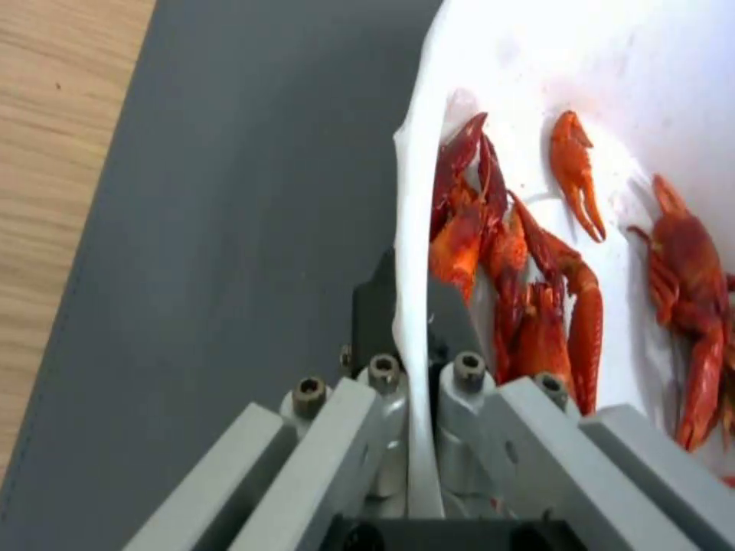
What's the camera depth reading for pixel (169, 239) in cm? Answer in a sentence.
The distance from the camera to pixel (169, 239) is 17.1 cm.

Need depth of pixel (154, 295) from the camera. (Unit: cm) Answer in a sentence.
The depth of pixel (154, 295) is 16.4 cm.

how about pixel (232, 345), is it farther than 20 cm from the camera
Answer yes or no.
no

